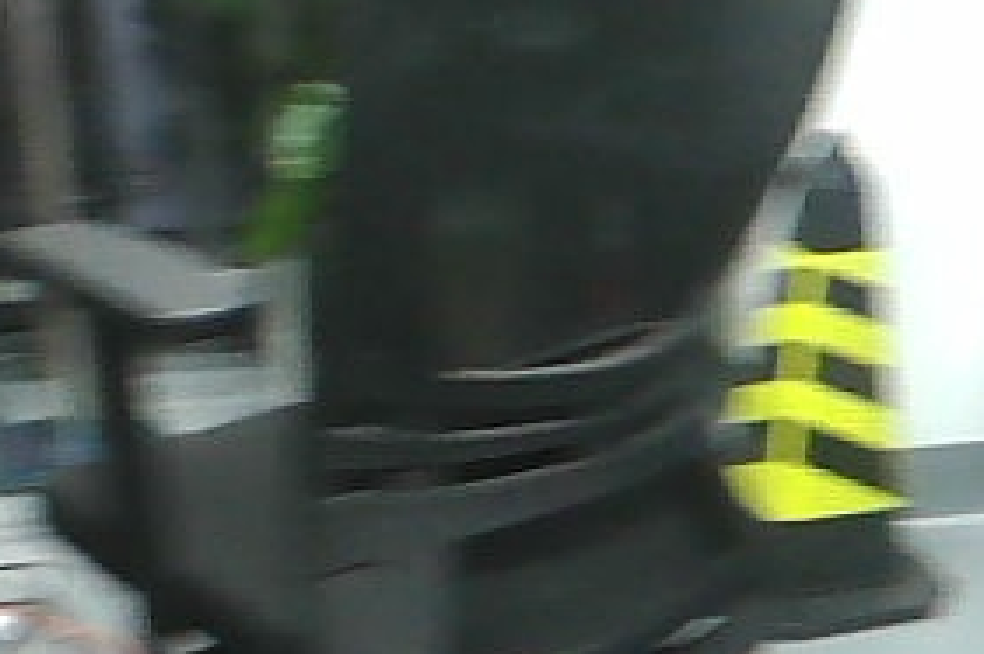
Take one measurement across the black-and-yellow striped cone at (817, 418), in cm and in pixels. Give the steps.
Real size ≈ 49.4 cm
Edges: (791, 246), (850, 630)
Apparent size = √((850 − 791)² + (630 − 246)²) = 389 px
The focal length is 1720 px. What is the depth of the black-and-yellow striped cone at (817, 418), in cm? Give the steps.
Distance = focal length × real size / apparent size = 1720 × 49.4 / 389 = 218.4 cm
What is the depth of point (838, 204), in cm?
211.0
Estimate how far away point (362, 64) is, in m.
1.030
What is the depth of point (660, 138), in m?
1.222
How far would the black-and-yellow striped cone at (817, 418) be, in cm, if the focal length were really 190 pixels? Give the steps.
Distance = focal length × real size / apparent size = 190 × 49.4 / 389 = 24.1 cm
